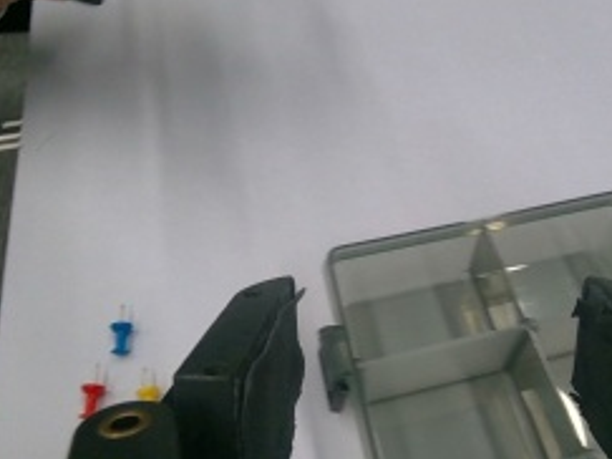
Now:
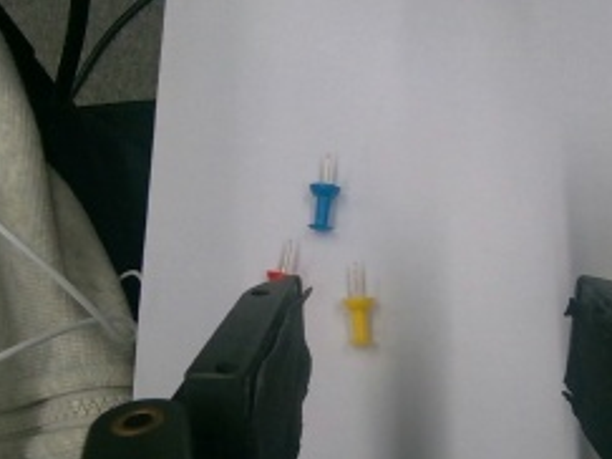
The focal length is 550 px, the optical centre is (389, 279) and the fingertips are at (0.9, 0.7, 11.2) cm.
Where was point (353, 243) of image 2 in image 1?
[145, 357]
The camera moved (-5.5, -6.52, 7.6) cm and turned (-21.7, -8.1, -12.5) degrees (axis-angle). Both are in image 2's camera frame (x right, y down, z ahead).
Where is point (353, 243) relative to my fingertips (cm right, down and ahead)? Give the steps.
Same point in image 1: (145, 357)
Lens distortion: small
Without the rotation = (145, 357) rotated by (21.7, 8.1, 12.5) degrees = (239, 102)
Disparity in y = 102 - 243 = -141 px
Pixels from centre = 102 - 279 = -177 px
Depth = (focal length * move down - pixels from centre * move ahead) / disparity = (550 * (-6.52) - (-177) * 7.6) / (-141) = (-3586 - (-1345.2)) / (-141) = -2240.8 / (-141) = 15.9 cm
Right of the camera = (x - centre x) * depth / focal length = (353 - 389) * 15.9 / 550 = -1.0 cm
Down from the camera = (y - centre y) * depth / focal length = (243 - 279) * 15.9 / 550 = -1.0 cm
From the fingertips = (right, down, depth) - fingertips = (-1.0, -1.0, 15.9) - (0.9, 0.7, 11.2) = (-1.9, -1.7, 4.7) cm
Would the fingertips close on that exact spot? no
